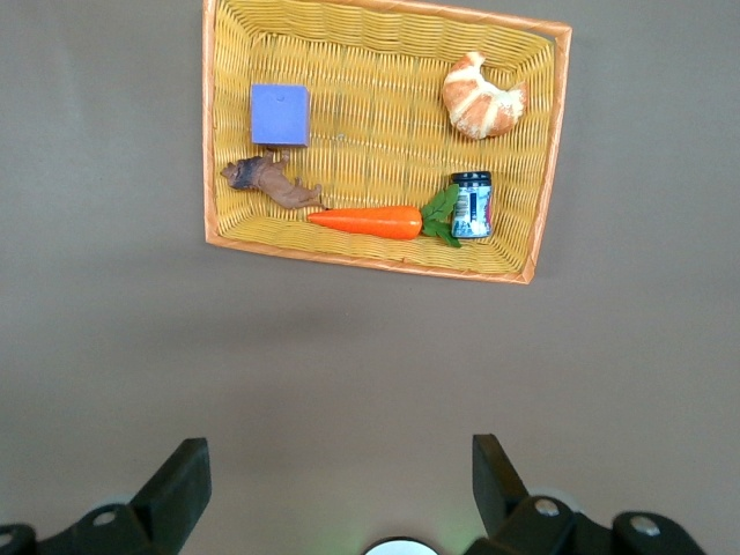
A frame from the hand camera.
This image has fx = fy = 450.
Operator: Tell me the along-axis distance from the gripper's tips to the purple block @ [279, 104]. No need to be exact.
Robot: Approximately 36 cm.
Operator: Is the small blue can @ [471, 222] within a radius of 20 cm around the gripper fingertips? (yes/no)
Robot: No.
Operator: Given the gripper's current pointing direction, how far ahead of the fingertips is the carrot @ [389, 222]? No need to be exact.
Robot: Approximately 40 cm.
